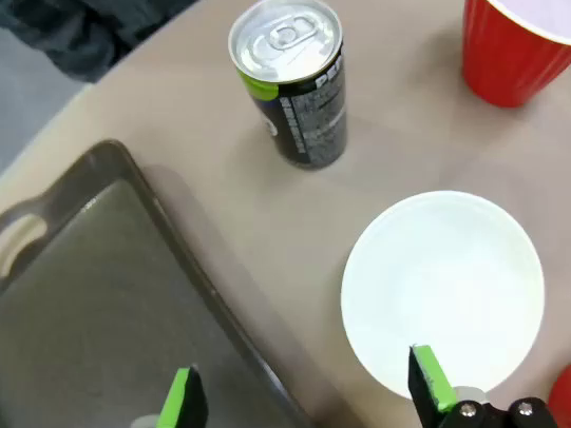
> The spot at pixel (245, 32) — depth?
It's roughly 156 mm from the lens.
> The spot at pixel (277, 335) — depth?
It's roughly 238 mm from the lens.
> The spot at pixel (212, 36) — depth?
It's roughly 302 mm from the lens.
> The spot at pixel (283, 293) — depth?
It's roughly 243 mm from the lens.
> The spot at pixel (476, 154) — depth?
It's roughly 242 mm from the lens.
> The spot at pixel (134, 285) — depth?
It's roughly 259 mm from the lens.
